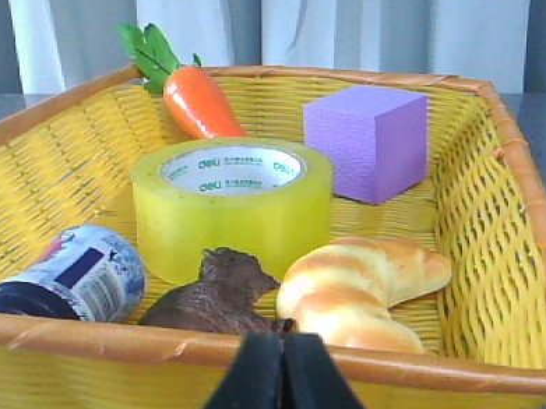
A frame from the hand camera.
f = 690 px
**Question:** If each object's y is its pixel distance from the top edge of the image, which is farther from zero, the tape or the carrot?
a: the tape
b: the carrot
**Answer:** a

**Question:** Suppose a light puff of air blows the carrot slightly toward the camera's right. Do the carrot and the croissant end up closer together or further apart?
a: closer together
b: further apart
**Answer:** a

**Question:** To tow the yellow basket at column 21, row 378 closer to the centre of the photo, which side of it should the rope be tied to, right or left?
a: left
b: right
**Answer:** b

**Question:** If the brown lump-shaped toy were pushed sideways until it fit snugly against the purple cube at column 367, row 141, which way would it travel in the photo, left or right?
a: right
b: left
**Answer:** a

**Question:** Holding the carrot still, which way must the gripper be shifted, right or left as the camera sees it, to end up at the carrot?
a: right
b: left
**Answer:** b

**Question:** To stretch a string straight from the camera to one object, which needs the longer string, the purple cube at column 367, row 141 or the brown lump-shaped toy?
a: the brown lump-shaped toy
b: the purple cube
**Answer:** b

